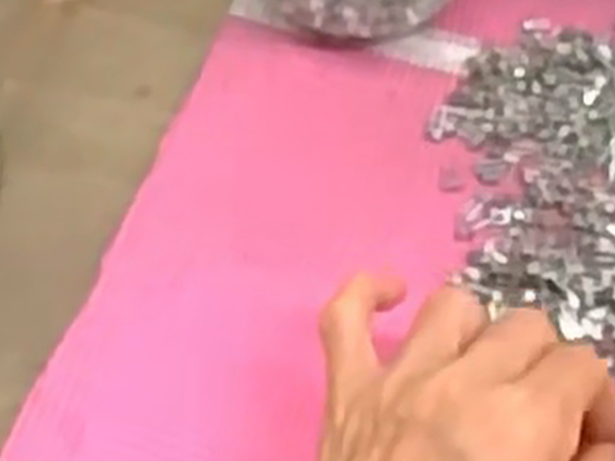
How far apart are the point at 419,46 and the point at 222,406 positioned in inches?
6.59

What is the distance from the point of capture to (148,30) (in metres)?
0.537

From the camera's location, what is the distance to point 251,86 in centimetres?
50.3

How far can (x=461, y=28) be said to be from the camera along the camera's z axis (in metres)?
0.510

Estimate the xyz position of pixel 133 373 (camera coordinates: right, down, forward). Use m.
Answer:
(-0.059, 0.048, 0.438)

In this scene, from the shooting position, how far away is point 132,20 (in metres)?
0.540

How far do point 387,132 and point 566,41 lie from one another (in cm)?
8.0

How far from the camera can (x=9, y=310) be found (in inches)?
18.27

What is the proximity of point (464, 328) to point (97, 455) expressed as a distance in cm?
12.9

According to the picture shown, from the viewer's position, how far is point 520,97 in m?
0.483

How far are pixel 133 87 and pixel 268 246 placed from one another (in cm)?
10.2

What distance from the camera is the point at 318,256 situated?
1.517 ft

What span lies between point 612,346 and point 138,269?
16.8 centimetres

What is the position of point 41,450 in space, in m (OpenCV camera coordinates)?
(-0.085, 0.071, 0.418)

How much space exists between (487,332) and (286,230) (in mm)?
114

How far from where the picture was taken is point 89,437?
1.386 ft

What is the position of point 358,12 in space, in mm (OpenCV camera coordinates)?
(20, -85, 493)

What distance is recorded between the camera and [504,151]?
0.473 m
